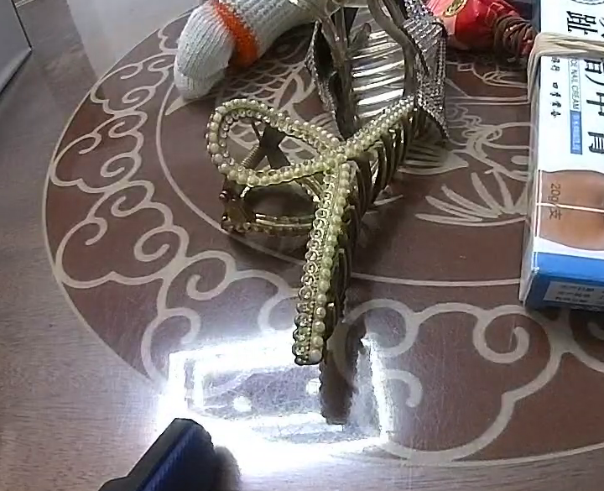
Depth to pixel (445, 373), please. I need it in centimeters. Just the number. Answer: 12.0
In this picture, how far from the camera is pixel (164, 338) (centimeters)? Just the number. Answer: 14.4
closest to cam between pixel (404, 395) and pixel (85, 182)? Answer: pixel (404, 395)
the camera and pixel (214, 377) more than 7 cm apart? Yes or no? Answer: yes
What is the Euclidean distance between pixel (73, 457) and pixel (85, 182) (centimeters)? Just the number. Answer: 11.4
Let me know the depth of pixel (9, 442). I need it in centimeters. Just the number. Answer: 13.3
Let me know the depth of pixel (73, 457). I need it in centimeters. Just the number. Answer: 12.6
